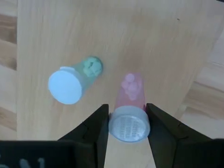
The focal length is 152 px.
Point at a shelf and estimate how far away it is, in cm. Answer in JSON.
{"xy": [156, 42], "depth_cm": 14.2}
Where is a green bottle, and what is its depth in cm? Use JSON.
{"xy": [73, 80], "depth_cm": 10.4}
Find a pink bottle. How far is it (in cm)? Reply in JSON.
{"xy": [130, 100], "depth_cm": 10.0}
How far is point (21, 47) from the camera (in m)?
0.17
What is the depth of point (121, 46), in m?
0.15
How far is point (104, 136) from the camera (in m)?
0.08
